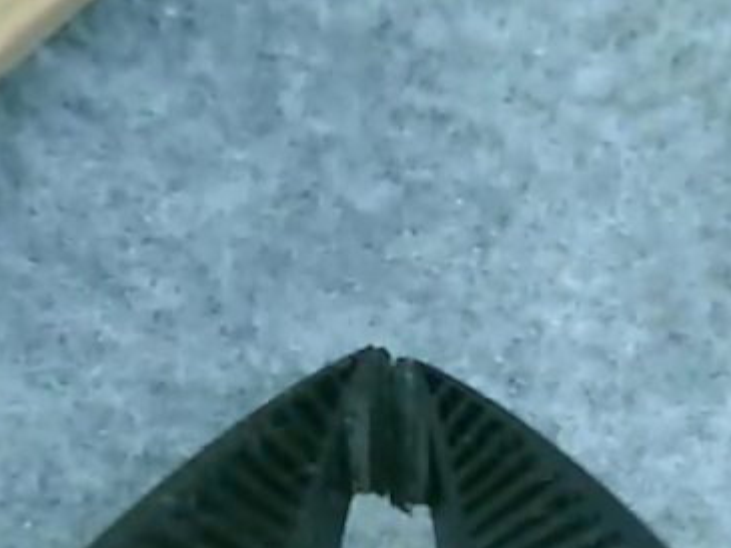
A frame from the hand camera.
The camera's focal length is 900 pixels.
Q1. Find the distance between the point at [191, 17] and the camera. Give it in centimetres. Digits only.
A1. 12.4

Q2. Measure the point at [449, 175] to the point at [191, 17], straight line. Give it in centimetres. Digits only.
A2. 4.2

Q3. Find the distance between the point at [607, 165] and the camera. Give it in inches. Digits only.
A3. 5.0

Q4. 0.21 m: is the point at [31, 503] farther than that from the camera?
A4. No.

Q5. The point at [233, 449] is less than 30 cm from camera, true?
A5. Yes.

